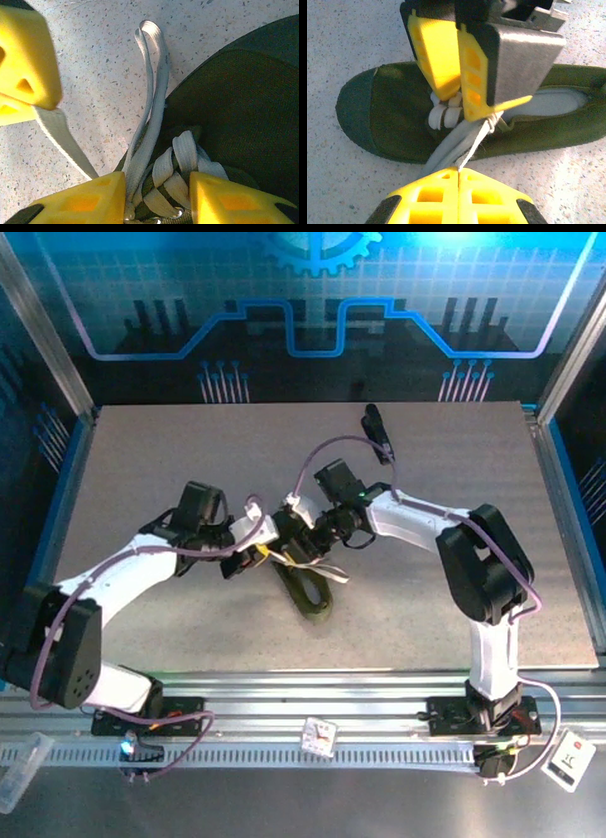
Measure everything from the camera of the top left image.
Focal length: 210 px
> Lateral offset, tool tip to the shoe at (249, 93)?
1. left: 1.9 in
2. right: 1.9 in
2
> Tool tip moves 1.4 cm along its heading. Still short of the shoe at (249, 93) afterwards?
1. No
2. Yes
2
